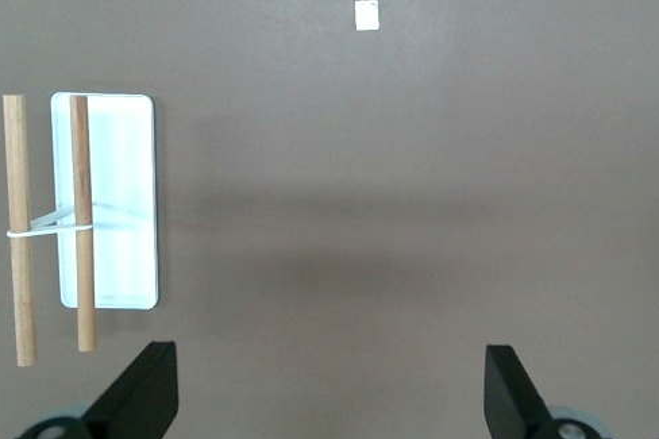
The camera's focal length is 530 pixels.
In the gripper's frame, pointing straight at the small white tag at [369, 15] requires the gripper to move up.
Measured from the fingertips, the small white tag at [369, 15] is 446 mm away.
